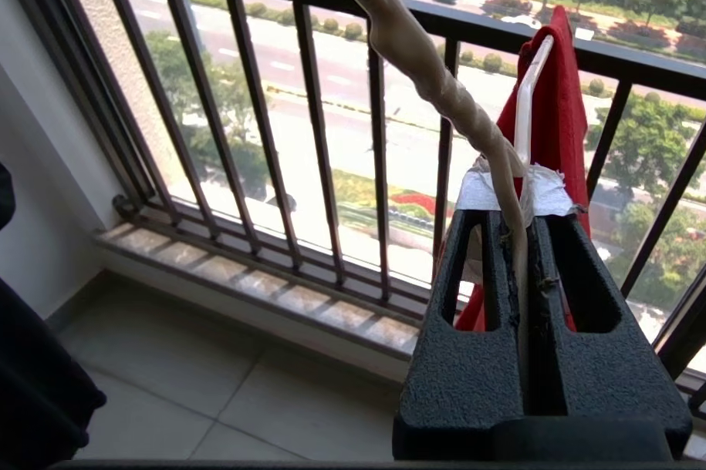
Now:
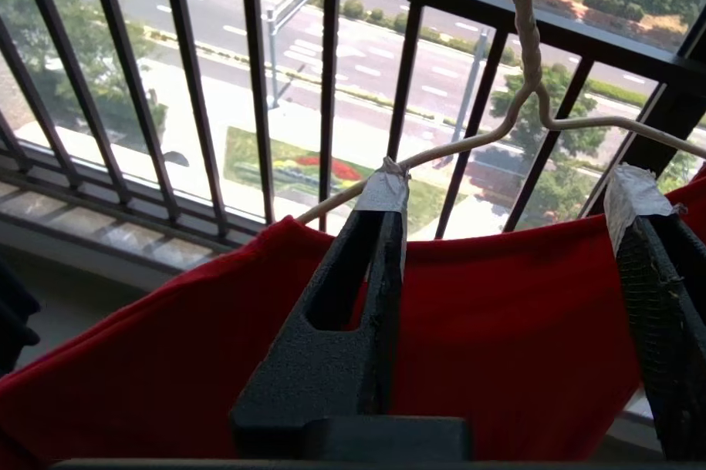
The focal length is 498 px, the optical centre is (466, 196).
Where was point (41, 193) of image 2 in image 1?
[187, 244]
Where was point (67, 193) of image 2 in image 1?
[208, 243]
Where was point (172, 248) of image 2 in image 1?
[295, 295]
